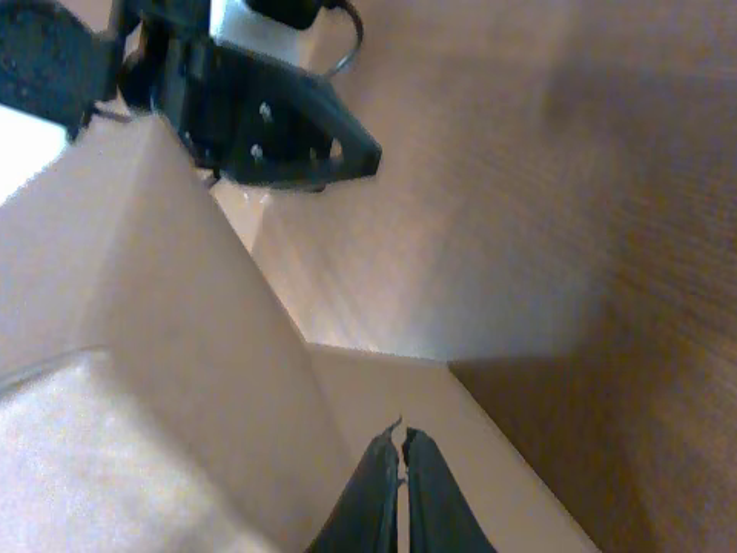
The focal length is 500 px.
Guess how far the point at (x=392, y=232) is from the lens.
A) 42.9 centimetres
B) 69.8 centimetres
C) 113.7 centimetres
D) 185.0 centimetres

A

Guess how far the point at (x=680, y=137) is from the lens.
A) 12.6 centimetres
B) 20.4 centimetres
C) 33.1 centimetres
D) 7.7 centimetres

B

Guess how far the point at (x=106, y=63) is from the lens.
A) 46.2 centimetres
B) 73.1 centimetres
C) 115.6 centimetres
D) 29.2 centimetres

D

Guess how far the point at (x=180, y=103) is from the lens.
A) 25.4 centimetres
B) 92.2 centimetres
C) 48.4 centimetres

A

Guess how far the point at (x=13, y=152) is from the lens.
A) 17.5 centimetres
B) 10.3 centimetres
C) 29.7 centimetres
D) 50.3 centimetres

C

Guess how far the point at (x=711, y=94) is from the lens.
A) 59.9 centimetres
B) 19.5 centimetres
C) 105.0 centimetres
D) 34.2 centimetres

B

